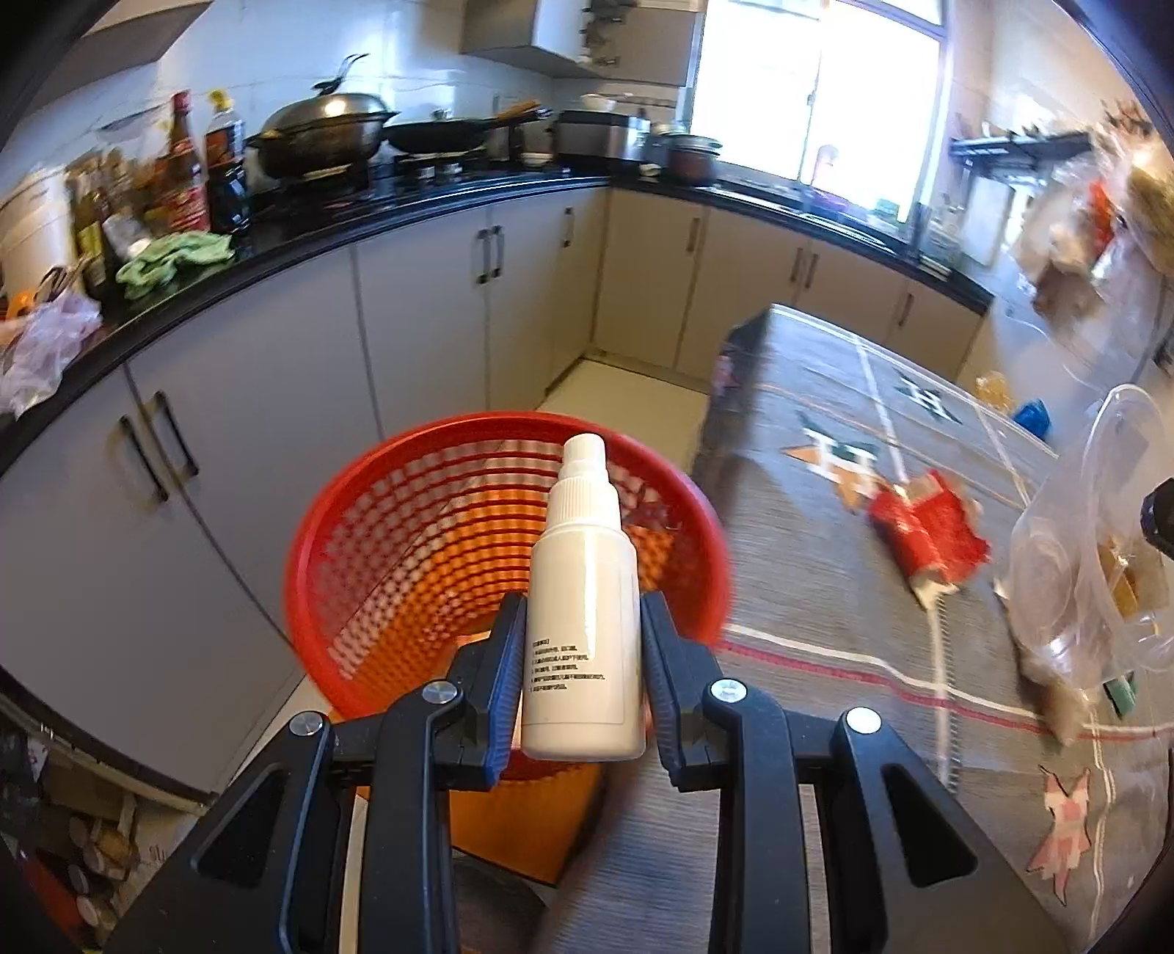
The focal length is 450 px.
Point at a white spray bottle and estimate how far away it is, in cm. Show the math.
Position in the image: (582, 587)
Opposite edges: (527, 597), (640, 597)
Span in pixels = 640 - 527 = 113 px
Real span: about 2.8 cm
Distance from the camera = focal length * real span / span in pixels = 450 * 2.8 / 113 = 11.2 cm
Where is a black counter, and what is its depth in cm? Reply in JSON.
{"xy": [412, 197], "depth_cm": 65.2}
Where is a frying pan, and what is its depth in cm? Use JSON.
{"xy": [447, 132], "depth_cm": 83.1}
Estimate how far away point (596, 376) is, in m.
1.744
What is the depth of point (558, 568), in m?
0.111
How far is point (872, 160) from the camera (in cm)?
126.1
